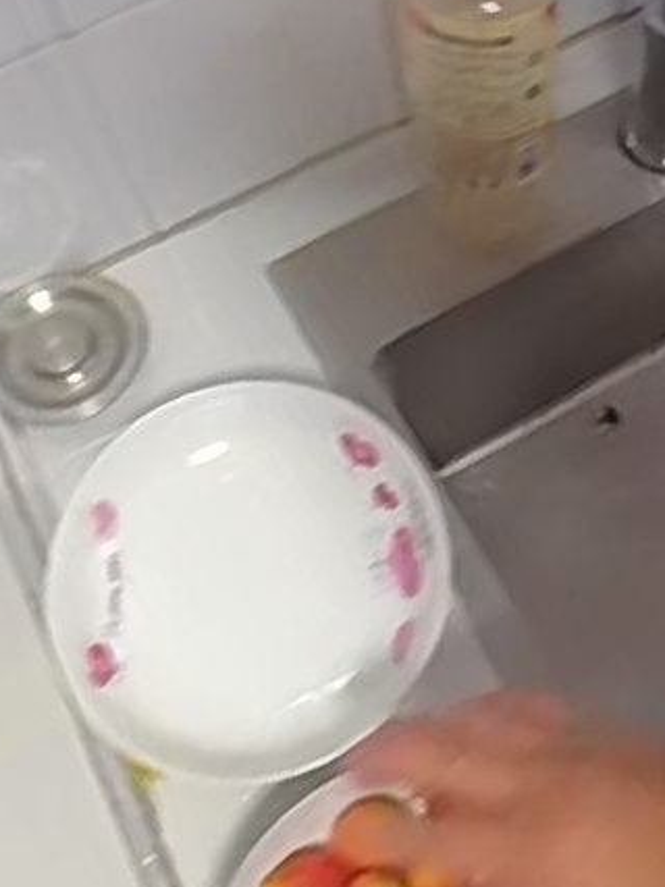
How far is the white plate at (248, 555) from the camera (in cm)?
57.2
